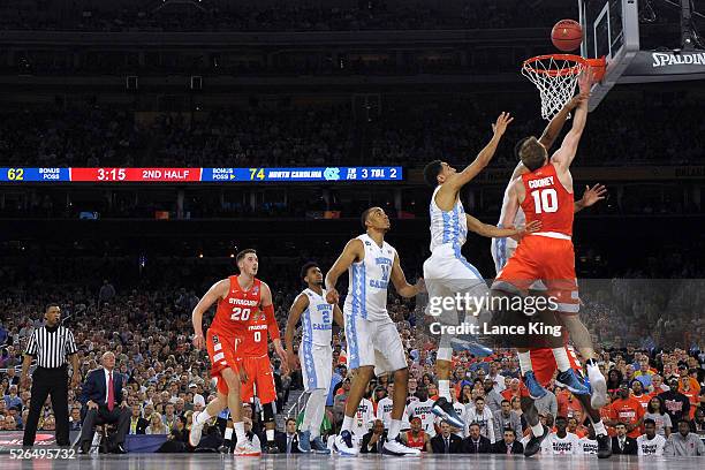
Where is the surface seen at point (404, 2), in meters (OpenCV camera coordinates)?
(2.18, -9.66, 38.81)

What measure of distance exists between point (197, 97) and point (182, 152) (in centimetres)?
567

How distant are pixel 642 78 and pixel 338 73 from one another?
940 inches

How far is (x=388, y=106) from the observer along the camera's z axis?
123 ft

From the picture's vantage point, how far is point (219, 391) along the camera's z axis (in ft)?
32.2

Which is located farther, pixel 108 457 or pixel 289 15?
pixel 289 15

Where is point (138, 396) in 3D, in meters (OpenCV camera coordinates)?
(-3.47, 2.63, 15.13)

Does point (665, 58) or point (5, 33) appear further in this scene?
point (5, 33)

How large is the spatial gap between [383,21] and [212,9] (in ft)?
22.8

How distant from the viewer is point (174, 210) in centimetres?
3200

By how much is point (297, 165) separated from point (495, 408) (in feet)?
61.4

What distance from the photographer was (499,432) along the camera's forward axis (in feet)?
42.8

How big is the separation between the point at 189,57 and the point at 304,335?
2944cm

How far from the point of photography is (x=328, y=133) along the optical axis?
33.9 metres

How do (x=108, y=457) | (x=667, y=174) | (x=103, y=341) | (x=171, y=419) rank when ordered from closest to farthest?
(x=108, y=457), (x=171, y=419), (x=103, y=341), (x=667, y=174)

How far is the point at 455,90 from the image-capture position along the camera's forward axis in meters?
35.8

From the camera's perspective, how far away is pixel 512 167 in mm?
31219

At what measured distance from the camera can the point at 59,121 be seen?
34.6 m

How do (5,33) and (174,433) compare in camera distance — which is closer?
(174,433)

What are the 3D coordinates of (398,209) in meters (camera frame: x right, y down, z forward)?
(1.57, -0.89, 32.16)

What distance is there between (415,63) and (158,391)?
2230cm

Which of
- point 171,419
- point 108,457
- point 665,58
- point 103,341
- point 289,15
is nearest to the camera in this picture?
point 108,457

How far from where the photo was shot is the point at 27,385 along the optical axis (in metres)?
16.3
